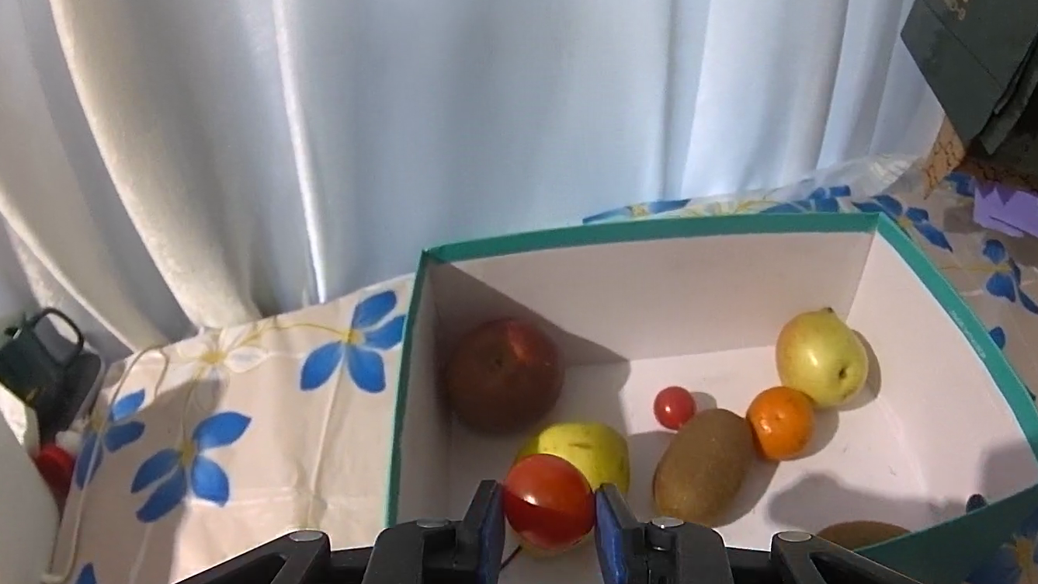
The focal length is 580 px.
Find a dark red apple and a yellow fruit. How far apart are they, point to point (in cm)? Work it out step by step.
Dark red apple: at (501, 373), depth ≈ 31.6 cm
Yellow fruit: at (591, 447), depth ≈ 27.2 cm
Difference in the image plane ≈ 5.6 cm
Depth difference = 31.6 - 27.2 = 4.4 cm
Distance = √(difference in the image plane² + depth difference²) = √(5.6² + 4.4²) = 7.1 cm
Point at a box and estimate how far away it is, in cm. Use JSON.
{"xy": [956, 319], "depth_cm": 25.6}
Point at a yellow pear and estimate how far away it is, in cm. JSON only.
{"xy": [821, 358], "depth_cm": 31.1}
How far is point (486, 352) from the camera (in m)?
0.320
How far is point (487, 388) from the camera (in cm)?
31.6
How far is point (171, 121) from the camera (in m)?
0.315
